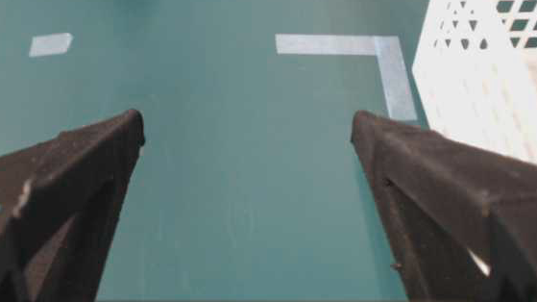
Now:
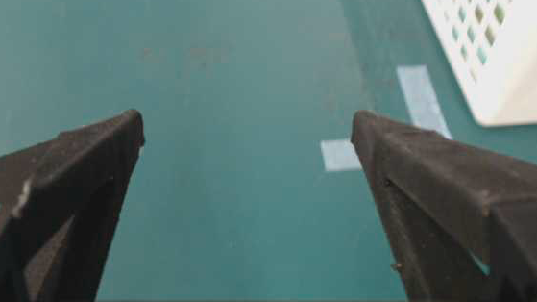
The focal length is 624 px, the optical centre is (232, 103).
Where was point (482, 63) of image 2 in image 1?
out of view
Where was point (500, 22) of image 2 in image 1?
out of view
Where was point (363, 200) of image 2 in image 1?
out of view
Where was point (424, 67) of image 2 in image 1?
out of view
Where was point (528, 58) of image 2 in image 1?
out of view
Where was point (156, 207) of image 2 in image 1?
out of view
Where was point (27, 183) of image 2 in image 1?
on the gripper
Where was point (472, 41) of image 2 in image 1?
out of view
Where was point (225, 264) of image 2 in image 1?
out of view
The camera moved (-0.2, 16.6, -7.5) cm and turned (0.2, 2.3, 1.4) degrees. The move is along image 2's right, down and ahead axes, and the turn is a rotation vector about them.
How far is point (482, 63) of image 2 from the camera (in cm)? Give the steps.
Match in image 1: out of view, so can't triangulate
Estimated depth ≈ 33.6 cm
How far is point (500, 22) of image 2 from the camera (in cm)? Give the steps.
Match in image 1: out of view, so can't triangulate
Estimated depth ≈ 31.2 cm
